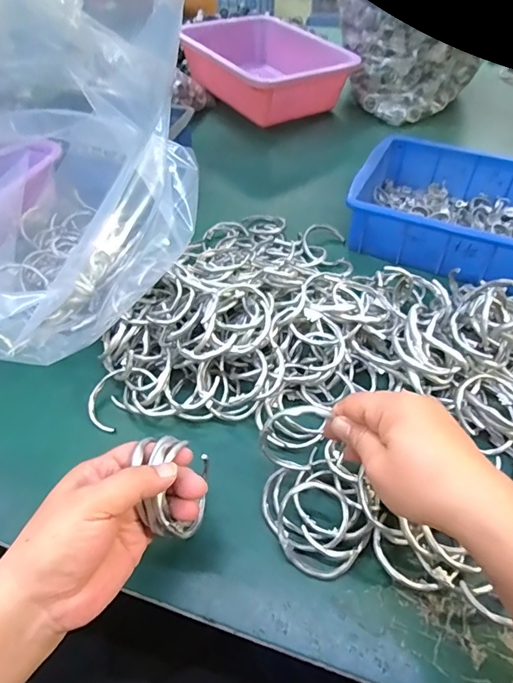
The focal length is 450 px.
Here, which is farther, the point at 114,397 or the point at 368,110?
the point at 368,110

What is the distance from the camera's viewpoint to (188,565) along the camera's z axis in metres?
0.33

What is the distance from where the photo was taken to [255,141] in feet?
2.41

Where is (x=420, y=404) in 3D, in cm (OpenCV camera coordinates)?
(9.5, 3.7, 25.9)

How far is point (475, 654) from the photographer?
287 millimetres

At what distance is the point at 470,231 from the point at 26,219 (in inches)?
19.86

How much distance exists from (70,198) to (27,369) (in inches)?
10.41

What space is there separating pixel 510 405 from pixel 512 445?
35 millimetres

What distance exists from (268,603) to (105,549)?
0.431 ft

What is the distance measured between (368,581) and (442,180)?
1.634ft

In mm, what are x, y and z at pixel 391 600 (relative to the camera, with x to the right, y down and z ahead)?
(94, 180, 309)

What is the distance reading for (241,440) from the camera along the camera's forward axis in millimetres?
395

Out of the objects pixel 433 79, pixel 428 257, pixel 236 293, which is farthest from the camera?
pixel 433 79

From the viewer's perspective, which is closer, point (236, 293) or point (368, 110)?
point (236, 293)

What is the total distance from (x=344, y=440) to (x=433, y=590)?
0.406 feet

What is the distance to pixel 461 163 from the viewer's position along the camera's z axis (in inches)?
22.33

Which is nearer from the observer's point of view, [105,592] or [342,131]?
[105,592]

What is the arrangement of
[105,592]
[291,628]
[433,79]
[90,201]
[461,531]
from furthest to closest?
1. [433,79]
2. [90,201]
3. [291,628]
4. [105,592]
5. [461,531]

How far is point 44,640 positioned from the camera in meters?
0.23

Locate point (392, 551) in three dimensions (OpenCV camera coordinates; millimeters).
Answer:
(100, 155, 328)

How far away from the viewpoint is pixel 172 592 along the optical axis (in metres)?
0.32

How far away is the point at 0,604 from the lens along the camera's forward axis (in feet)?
0.73

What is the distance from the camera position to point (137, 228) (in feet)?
1.48
